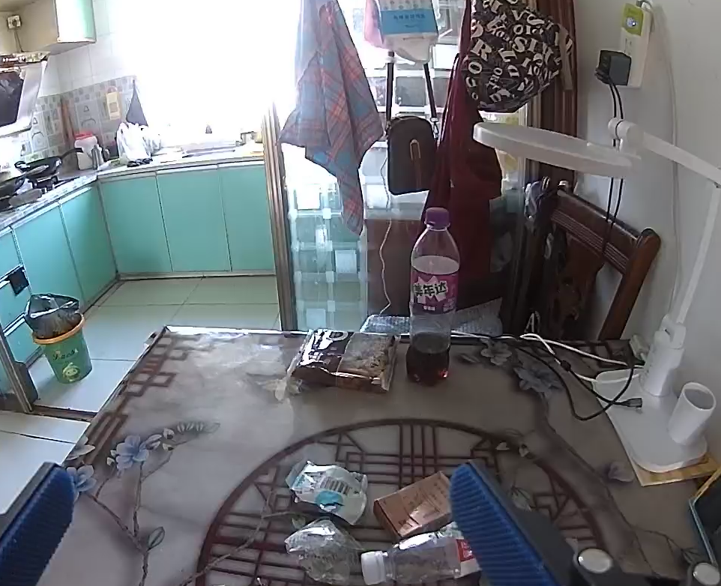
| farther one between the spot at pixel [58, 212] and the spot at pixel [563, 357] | The spot at pixel [58, 212] |
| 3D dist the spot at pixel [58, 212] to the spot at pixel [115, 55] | 1.38 m |
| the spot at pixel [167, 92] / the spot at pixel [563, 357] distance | 3.05 m |
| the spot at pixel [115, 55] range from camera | 2.67 m |
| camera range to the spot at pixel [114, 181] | 2.54 m |
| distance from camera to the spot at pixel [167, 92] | 2.80 m |
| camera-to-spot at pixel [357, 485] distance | 0.47 m |
